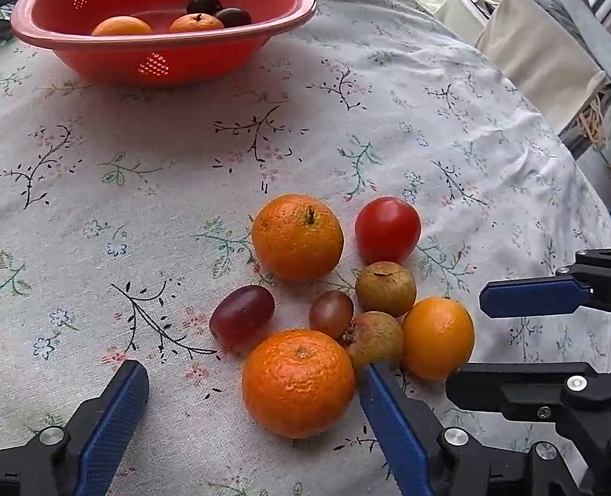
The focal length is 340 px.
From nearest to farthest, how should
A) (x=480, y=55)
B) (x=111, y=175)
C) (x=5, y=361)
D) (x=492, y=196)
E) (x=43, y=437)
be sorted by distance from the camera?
1. (x=43, y=437)
2. (x=5, y=361)
3. (x=111, y=175)
4. (x=492, y=196)
5. (x=480, y=55)

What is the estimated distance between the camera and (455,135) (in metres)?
0.252

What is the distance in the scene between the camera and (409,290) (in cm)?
14.4

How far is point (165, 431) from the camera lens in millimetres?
105

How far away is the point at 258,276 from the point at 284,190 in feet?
0.163

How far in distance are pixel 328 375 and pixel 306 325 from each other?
4.3 centimetres

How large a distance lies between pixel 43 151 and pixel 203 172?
9.2 centimetres

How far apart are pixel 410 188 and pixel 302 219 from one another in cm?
9.7

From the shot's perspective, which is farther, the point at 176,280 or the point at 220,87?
the point at 220,87

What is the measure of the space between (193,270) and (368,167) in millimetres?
119

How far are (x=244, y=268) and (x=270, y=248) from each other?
0.022 m

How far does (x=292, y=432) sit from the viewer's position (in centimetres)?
10.2

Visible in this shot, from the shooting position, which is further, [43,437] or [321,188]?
[321,188]

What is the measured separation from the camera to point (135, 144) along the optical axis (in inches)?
6.26

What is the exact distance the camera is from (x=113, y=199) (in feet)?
0.466

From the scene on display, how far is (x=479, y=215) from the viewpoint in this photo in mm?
213

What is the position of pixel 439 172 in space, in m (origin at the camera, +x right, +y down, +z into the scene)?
(0.091, -0.051, 0.217)

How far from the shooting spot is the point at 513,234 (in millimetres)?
219

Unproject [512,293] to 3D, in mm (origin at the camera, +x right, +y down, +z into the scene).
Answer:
(105, 20, 150)

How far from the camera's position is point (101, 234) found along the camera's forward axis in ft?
0.436

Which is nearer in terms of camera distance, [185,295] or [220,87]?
[185,295]

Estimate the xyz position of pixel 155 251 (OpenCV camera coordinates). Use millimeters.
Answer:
(-64, 1, 138)

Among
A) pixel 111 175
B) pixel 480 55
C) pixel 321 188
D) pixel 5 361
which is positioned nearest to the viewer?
pixel 5 361
